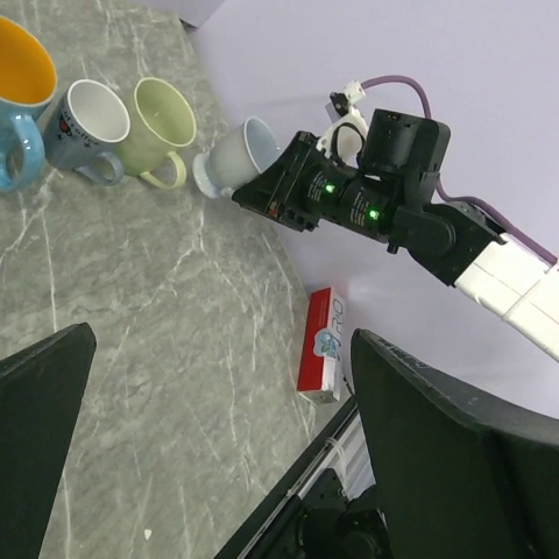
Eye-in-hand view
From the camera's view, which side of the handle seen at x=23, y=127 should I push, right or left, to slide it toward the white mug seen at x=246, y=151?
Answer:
Left
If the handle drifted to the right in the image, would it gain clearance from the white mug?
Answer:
No
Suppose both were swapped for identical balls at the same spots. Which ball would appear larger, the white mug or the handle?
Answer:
The handle
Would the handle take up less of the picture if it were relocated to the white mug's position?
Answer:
Yes
